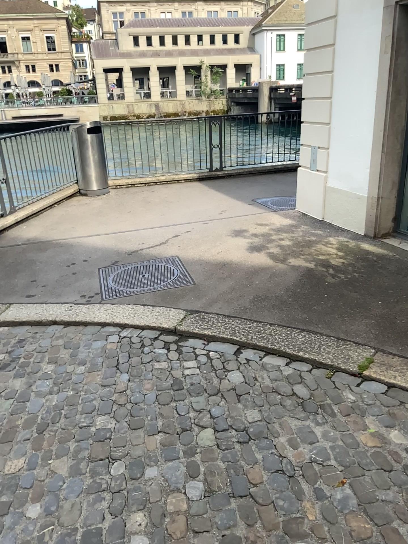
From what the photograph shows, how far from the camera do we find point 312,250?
4637mm

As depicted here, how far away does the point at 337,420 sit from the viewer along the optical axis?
2283mm

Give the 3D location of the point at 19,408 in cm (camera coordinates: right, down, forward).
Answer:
(-104, 80, 256)

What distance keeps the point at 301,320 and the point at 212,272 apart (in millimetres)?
1217

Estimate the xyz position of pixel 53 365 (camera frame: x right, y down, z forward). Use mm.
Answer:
(-997, 661, 3020)

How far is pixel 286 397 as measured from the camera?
252 centimetres

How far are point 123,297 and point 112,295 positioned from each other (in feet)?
0.38

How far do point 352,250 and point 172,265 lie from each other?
181 cm

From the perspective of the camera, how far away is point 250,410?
95.7 inches

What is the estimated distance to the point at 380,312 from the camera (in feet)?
10.8

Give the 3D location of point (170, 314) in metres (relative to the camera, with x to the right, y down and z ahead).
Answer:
(-0.26, 0.38, 3.57)

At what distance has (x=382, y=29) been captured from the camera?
4.17 metres

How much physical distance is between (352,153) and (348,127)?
306 mm

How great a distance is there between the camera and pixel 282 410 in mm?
2414

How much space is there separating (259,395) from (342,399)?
447 millimetres

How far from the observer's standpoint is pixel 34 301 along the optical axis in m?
3.96

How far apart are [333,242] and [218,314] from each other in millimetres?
1959

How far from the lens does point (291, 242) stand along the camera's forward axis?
4.94m
